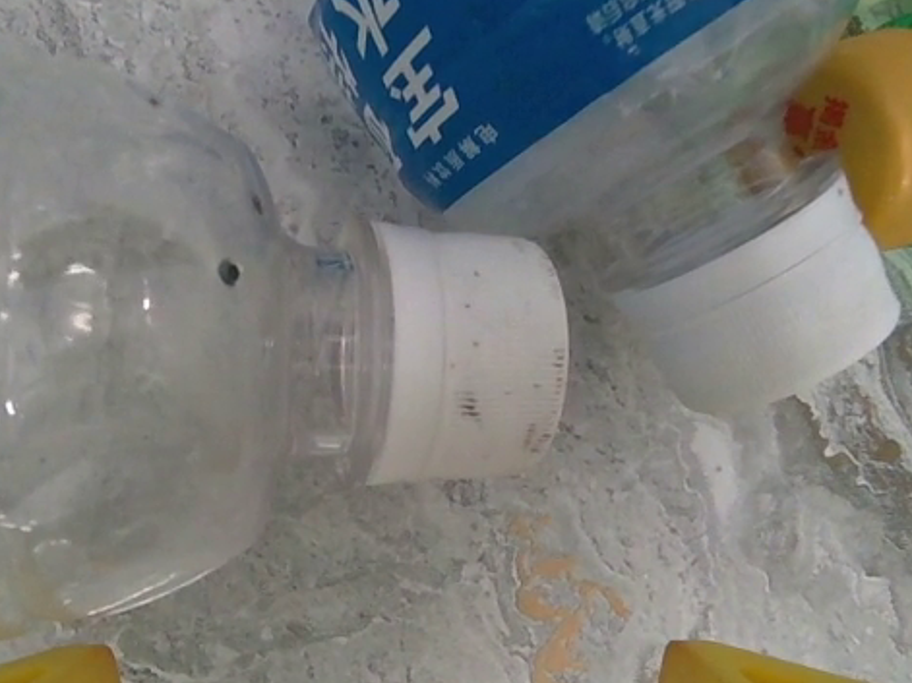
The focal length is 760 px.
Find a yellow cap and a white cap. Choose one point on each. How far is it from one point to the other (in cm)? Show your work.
Yellow cap: pixel (893, 99), depth ≈ 9.6 cm
White cap: pixel (746, 331), depth ≈ 9.2 cm
Gap across the image ≈ 3.7 cm
Depth gap = 9.6 - 9.2 = 0.4 cm
Distance = √(gap across the image² + depth gap²) = √(3.7² + 0.4²) = 3.7 cm
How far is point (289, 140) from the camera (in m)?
0.123
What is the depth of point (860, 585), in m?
0.142
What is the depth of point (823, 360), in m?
0.092
